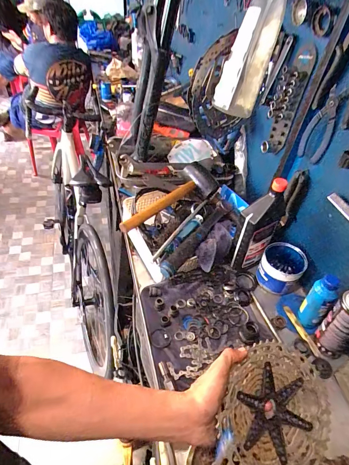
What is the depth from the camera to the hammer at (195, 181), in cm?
78.5
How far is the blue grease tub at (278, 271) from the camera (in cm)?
72.6
